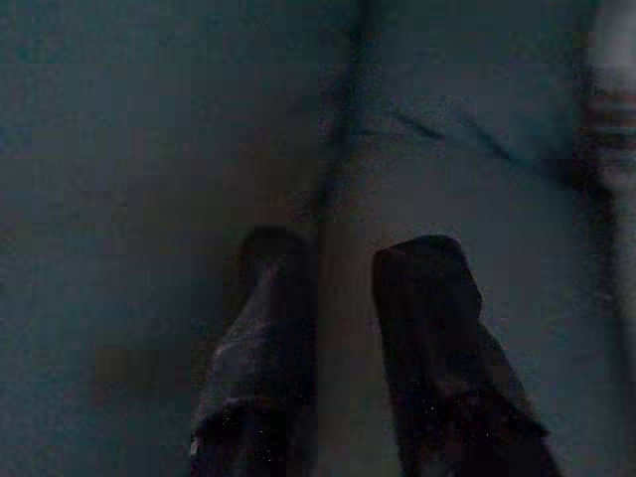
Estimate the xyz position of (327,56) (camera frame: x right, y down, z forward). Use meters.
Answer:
(0.003, -0.097, 0.214)

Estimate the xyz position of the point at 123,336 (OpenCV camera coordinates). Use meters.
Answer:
(-0.053, 0.026, 0.107)

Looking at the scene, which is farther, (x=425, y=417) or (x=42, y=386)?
(x=42, y=386)

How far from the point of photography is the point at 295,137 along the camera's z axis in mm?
183

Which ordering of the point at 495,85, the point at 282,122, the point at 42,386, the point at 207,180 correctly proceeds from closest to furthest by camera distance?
the point at 42,386 → the point at 207,180 → the point at 282,122 → the point at 495,85

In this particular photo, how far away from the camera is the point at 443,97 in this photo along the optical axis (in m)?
0.22

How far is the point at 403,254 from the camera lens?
0.280ft

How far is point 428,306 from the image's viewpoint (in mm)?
67

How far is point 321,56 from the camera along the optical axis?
209 millimetres

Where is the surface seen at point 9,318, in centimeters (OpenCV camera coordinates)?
(-7.8, 2.0, 10.0)

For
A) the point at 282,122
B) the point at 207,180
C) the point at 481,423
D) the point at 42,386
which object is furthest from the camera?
the point at 282,122

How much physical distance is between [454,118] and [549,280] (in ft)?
0.32

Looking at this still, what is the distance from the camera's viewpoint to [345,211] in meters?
0.19

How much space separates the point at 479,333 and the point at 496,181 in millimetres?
153

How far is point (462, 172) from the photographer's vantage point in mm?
202

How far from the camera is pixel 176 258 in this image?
119 millimetres

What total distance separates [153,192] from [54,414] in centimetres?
6.3

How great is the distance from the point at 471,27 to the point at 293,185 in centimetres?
15.1

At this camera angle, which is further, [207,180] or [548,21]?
[548,21]

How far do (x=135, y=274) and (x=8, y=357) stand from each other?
34 millimetres

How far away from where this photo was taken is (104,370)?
10.3cm

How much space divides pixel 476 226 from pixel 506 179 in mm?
35

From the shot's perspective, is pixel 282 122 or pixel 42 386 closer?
pixel 42 386
